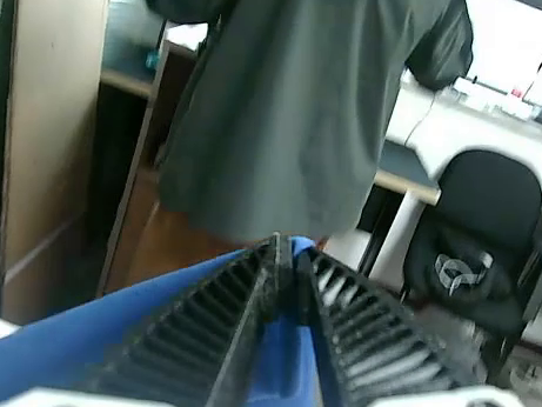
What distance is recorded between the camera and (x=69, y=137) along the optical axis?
1827 millimetres

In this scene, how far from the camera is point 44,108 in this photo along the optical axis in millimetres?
1639

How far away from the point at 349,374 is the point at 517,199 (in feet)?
7.38

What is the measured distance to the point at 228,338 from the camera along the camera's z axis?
0.10 metres

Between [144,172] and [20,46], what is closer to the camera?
[20,46]

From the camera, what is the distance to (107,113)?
204.0 cm

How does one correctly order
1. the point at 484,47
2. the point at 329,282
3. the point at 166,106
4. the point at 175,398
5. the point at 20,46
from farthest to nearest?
the point at 484,47, the point at 166,106, the point at 20,46, the point at 329,282, the point at 175,398

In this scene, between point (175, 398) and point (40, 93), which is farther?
point (40, 93)

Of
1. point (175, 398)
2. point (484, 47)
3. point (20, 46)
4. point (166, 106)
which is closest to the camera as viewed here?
point (175, 398)

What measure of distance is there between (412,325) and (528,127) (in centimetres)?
242.0

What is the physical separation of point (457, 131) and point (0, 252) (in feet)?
5.88

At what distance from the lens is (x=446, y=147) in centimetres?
230.7

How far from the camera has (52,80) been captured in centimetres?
163.9

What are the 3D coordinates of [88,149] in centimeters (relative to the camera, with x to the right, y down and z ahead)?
(-64.8, -19.4, 196.4)

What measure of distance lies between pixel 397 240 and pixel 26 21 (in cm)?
153.7

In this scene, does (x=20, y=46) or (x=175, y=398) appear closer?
(x=175, y=398)

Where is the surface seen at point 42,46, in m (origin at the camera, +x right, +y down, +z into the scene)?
(-0.642, -0.446, 1.550)

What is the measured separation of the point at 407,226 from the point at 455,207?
8.30 inches

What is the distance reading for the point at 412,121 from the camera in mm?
2292

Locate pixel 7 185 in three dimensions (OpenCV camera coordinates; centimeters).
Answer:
(-74.2, -5.4, 158.5)

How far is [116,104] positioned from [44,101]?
0.46 metres

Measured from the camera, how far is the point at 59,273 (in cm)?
200.0

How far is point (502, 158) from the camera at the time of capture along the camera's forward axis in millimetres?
2128
